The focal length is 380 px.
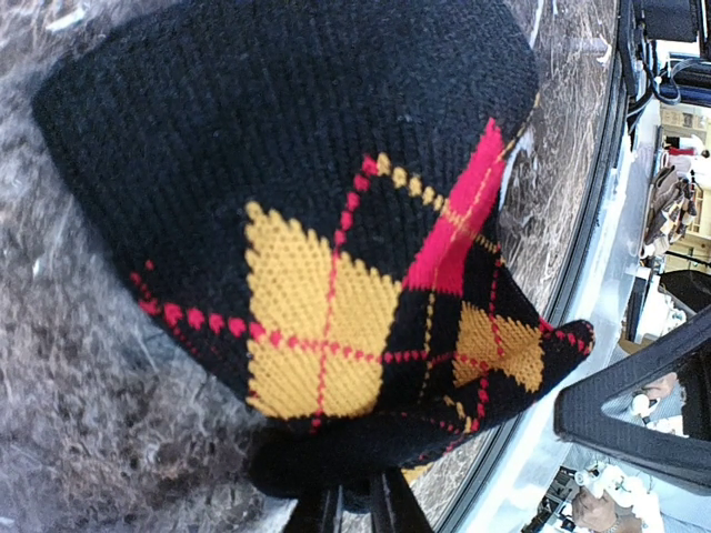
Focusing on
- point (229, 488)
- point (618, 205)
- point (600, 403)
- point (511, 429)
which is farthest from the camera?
point (618, 205)

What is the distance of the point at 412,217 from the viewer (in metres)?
0.06

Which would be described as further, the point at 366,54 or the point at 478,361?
the point at 478,361

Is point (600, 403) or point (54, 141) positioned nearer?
point (54, 141)

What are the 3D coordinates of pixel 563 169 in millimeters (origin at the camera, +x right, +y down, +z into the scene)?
(105, -48, 160)

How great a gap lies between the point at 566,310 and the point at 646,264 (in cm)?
53.8

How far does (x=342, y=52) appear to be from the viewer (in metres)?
0.05

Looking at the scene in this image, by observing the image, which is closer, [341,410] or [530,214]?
[341,410]

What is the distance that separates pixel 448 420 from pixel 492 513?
0.843ft

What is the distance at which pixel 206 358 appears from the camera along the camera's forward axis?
0.176 ft

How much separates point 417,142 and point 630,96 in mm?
360

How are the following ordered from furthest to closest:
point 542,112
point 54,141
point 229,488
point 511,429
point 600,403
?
point 511,429 > point 542,112 > point 600,403 > point 229,488 > point 54,141

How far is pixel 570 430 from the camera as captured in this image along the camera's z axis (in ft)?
0.32

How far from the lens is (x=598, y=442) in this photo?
9.1 cm

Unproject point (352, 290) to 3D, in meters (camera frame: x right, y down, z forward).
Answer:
(0.001, 0.004, 0.066)

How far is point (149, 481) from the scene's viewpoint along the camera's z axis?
6.0 cm

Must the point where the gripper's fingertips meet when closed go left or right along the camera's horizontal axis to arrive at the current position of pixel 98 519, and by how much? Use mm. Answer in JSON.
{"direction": "left", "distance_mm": 52}

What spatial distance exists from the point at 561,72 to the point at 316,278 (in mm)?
159

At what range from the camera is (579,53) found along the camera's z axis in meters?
0.15

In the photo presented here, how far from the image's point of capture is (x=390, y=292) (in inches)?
2.82

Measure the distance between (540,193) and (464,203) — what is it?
9.5 cm

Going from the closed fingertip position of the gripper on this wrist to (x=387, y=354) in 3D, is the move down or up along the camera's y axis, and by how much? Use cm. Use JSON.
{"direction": "up", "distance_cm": 3.3}

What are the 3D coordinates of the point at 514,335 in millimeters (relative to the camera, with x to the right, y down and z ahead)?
(44, 18, 93)

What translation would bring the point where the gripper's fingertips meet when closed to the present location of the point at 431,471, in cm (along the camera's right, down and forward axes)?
(3.4, 3.5, 5.4)

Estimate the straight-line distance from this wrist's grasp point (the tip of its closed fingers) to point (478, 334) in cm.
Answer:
4.8

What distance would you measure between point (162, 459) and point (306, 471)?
3.1 cm

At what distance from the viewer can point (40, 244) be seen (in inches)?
1.63
